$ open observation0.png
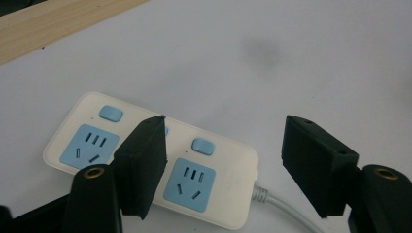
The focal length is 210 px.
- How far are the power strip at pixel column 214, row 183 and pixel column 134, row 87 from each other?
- 0.134 meters
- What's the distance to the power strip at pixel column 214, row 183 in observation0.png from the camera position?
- 0.169 meters
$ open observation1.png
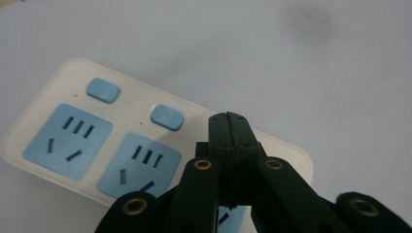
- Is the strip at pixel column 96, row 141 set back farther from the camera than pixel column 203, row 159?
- yes
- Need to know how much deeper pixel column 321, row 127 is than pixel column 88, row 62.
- 0.036 meters
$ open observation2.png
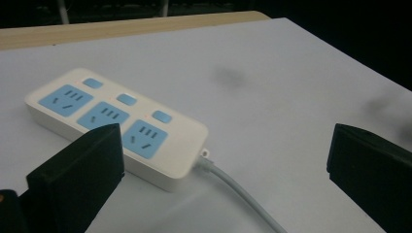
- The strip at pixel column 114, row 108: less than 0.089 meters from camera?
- no
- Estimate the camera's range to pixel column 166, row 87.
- 0.291 meters
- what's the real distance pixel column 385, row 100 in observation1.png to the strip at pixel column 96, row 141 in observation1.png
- 0.231 meters
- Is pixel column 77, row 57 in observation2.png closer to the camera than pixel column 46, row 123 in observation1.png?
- no
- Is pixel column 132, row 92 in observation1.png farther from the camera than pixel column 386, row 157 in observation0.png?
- no
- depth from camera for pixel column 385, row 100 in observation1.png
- 0.184 meters
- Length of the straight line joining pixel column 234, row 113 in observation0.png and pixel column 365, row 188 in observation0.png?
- 0.173 meters
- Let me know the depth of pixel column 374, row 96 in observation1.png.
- 0.184 meters
